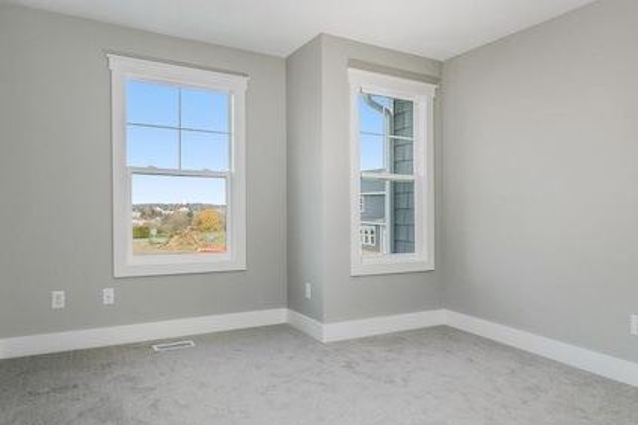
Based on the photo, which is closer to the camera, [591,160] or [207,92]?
[591,160]

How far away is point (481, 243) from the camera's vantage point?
13.3ft

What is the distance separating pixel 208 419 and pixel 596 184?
2.76 m

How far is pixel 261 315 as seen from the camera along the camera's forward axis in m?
4.39

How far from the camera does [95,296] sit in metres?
3.76

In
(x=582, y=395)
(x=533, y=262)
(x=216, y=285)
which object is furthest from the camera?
(x=216, y=285)

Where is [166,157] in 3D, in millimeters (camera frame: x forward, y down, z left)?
(4068, -459, 1250)

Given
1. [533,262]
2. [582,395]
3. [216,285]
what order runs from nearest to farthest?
1. [582,395]
2. [533,262]
3. [216,285]

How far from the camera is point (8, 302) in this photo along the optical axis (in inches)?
138

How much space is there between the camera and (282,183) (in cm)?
448

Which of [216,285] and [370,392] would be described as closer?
[370,392]

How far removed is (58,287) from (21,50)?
1.70m

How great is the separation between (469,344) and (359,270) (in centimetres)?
105

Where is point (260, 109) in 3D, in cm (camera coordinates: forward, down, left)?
(438, -94, 52)

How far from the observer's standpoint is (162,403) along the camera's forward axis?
2.70 meters

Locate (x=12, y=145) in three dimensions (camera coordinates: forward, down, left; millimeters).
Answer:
(3498, -472, 2124)

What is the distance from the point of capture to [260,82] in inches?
172

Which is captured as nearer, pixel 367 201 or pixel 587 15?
pixel 587 15

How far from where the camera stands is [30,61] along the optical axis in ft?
11.6

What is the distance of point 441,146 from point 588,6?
66.8 inches

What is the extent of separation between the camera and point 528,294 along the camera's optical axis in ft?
11.8

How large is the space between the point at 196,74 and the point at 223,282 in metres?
1.78

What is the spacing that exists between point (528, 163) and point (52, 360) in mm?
3685
